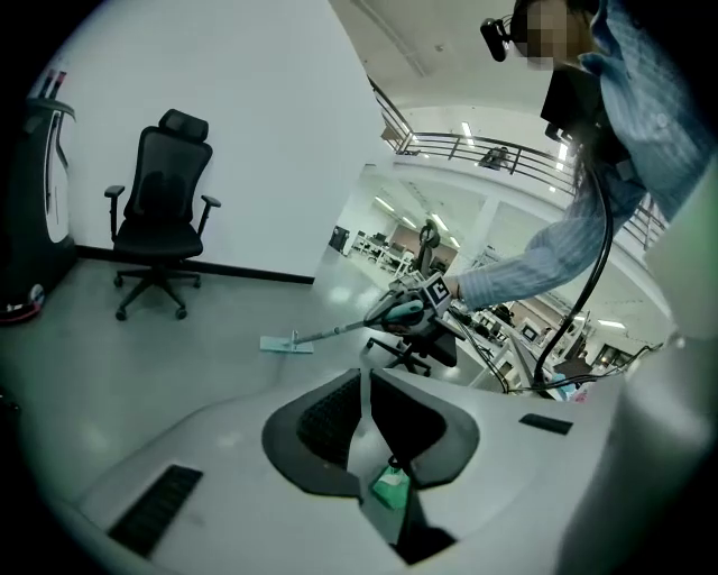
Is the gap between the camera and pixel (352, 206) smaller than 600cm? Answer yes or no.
Yes
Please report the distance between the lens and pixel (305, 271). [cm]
190.2cm
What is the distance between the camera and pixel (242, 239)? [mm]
1280mm
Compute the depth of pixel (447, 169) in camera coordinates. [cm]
254.5cm
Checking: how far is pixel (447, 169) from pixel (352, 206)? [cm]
270.3cm
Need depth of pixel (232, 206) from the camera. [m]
1.084m
